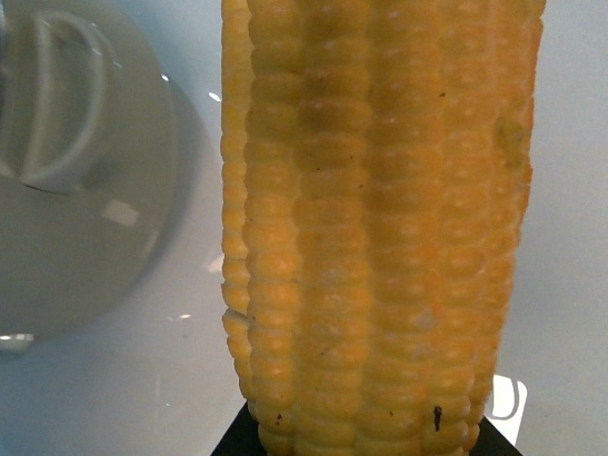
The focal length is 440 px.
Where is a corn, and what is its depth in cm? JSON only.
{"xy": [377, 106], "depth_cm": 5.8}
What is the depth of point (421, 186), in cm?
5.8
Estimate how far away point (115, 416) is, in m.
0.314
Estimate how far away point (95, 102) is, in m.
0.197
